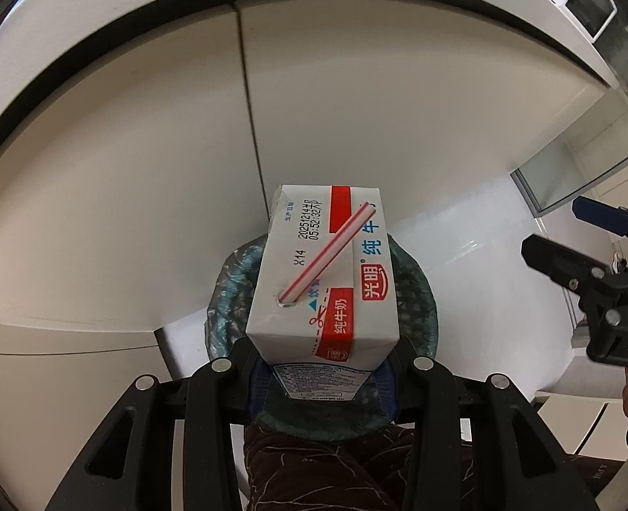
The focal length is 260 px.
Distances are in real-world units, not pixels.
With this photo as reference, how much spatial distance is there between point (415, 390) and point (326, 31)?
17.4cm

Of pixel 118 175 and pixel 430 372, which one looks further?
pixel 118 175

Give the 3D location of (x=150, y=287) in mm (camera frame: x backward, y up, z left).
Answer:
(-349, -49, 253)

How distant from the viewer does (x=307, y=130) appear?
198mm

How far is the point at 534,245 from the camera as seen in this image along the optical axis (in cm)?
10.6

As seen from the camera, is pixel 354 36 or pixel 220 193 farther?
pixel 220 193

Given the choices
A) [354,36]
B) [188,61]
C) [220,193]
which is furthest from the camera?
[220,193]

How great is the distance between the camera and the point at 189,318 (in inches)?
28.56

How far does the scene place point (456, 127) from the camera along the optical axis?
29.0 cm

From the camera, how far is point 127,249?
0.225m

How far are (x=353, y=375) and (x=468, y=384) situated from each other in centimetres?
4.2

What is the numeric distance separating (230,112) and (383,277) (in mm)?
139

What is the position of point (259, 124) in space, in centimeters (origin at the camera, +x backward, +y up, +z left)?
(-16.6, 9.2, 3.9)

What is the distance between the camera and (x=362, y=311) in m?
0.071

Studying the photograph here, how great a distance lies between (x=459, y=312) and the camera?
84.8cm

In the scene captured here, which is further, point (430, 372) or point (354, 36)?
point (354, 36)

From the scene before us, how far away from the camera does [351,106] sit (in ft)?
0.612

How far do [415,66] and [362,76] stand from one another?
0.161 feet

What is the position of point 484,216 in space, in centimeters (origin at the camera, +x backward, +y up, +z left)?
(-95.9, 16.6, -73.4)

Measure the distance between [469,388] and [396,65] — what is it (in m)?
0.204

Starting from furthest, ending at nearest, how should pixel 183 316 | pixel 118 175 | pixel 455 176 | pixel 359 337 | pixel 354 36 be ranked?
pixel 183 316 > pixel 455 176 > pixel 118 175 > pixel 354 36 > pixel 359 337

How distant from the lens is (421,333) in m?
0.331

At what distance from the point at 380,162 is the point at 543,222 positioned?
1.334 metres
